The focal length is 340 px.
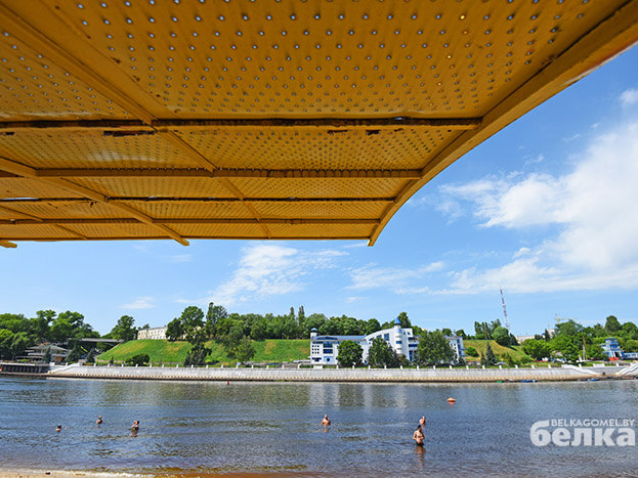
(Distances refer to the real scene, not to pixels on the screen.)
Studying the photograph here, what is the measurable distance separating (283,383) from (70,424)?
1747 inches

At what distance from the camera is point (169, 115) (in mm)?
4135

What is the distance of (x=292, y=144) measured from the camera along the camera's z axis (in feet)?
16.1

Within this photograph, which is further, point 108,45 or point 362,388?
point 362,388

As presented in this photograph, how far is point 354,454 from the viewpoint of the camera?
18685 mm

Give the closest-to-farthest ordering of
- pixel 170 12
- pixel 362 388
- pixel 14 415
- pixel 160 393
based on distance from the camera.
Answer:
pixel 170 12, pixel 14 415, pixel 160 393, pixel 362 388

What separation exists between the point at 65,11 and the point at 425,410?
39010 mm

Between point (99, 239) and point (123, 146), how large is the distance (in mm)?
6178

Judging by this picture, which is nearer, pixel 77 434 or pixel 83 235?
pixel 83 235

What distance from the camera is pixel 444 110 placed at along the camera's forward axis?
4015mm

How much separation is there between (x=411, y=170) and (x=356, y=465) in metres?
16.5

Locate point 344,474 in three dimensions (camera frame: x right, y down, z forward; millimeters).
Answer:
(1131, 10531, 15470)

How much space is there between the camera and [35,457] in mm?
16762

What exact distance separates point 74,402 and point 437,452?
125 ft

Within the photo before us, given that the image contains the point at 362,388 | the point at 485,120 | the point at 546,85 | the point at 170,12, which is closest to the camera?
the point at 170,12

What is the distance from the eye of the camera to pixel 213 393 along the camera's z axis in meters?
48.5

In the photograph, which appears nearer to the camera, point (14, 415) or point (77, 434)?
point (77, 434)

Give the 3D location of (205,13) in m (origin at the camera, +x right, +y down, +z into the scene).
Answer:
(-0.88, -1.74, 2.64)

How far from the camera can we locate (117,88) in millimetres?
3606

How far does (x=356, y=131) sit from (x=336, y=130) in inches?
12.0

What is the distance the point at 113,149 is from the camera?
5063 millimetres

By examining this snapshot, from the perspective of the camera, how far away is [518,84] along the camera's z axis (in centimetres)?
350

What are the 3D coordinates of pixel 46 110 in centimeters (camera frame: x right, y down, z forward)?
(-325, -154, 401)
